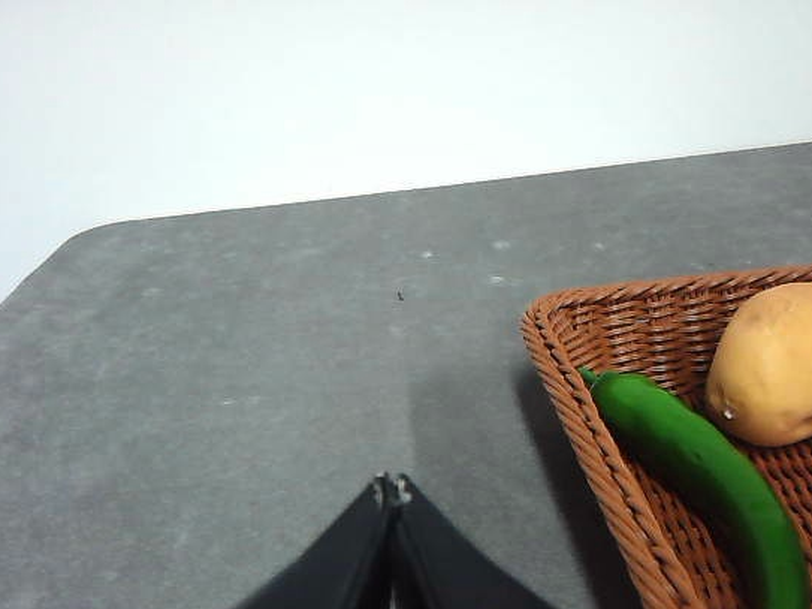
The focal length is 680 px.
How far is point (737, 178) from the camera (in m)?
0.676
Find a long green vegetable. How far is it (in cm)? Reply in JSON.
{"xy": [717, 485], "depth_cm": 25.9}
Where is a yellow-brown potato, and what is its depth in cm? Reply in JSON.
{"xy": [791, 364], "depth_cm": 27.9}
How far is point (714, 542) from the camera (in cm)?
26.6
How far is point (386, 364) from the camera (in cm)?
43.4
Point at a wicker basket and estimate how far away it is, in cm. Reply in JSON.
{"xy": [574, 434], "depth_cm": 26.5}
